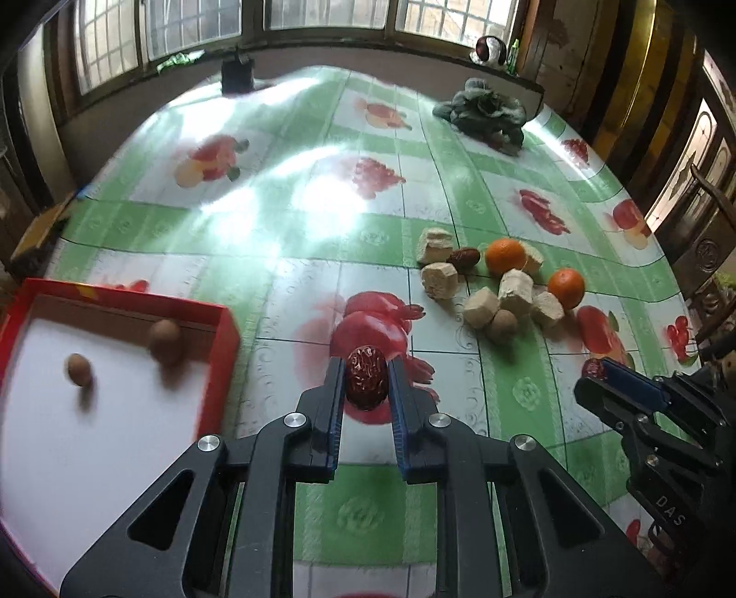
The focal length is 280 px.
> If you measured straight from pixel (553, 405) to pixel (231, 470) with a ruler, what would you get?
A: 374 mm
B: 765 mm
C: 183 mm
C
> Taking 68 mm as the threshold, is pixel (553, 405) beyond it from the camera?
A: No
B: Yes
B
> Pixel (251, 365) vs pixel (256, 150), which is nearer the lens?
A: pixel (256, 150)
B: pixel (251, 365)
B
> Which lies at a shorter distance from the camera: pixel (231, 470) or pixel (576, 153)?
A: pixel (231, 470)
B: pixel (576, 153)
A
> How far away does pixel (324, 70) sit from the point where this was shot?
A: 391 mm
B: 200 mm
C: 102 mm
A
